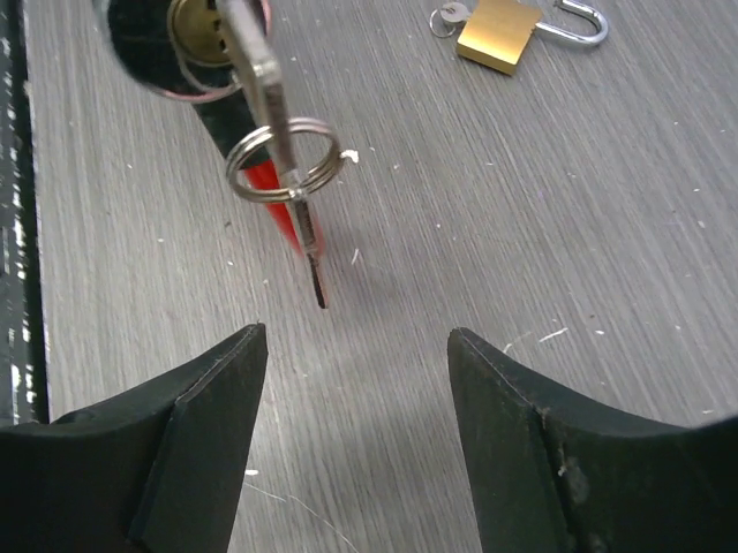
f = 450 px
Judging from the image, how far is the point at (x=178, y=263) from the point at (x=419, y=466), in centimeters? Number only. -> 17.0
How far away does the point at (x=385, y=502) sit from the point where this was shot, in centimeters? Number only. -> 21.7
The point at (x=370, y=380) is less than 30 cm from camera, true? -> yes
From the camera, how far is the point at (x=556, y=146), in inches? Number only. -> 10.7
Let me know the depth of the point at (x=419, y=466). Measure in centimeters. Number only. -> 22.2
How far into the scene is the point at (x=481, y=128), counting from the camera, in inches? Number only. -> 10.9
